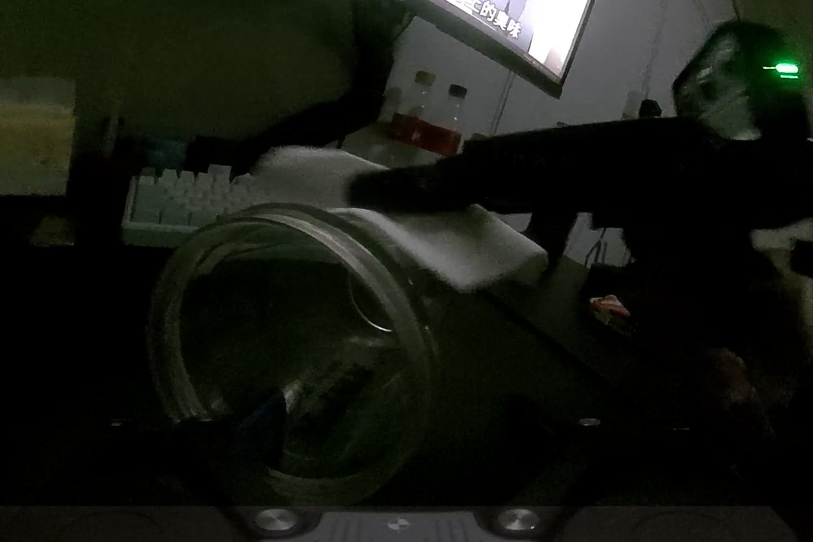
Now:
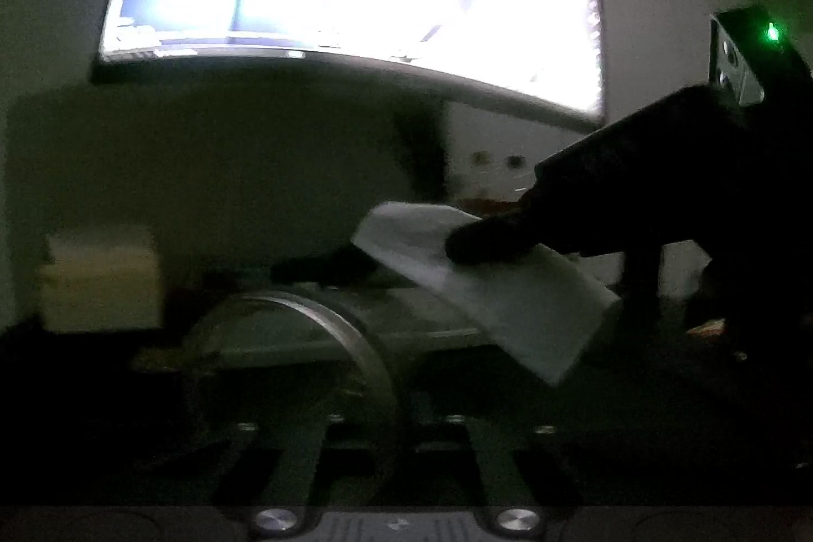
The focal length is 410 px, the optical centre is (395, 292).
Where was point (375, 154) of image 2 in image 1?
[321, 47]
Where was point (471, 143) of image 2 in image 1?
[420, 61]
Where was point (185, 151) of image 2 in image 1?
[128, 6]
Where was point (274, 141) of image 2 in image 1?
[222, 12]
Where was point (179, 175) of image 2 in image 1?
[115, 30]
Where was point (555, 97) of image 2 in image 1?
[526, 48]
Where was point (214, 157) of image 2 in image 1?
[156, 17]
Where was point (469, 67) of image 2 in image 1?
out of view
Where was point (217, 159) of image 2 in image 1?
[159, 19]
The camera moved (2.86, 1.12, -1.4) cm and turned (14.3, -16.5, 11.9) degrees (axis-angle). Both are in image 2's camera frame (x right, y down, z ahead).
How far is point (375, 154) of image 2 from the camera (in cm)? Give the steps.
Match in image 1: (321, 47)
Lens distortion: too large to triangulate
Depth ≈ 64.0 cm
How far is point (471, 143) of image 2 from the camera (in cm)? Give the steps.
Match in image 1: (420, 61)
Lens distortion: too large to triangulate
Depth ≈ 68.6 cm
